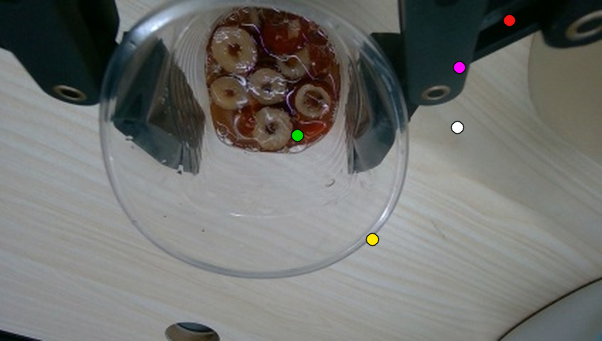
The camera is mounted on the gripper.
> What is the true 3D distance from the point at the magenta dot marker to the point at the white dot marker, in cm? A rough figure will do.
12
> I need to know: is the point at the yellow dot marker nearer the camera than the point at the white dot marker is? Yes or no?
no
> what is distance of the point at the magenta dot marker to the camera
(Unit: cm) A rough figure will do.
6
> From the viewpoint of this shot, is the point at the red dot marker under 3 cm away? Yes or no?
no
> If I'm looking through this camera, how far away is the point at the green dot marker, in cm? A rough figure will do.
11
